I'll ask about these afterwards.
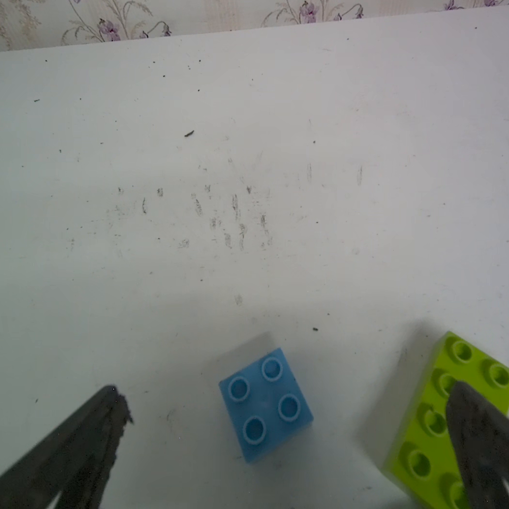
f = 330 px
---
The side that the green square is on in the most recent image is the right.
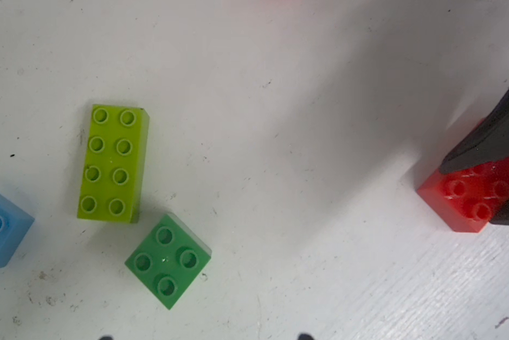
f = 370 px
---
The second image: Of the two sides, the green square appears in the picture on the left.
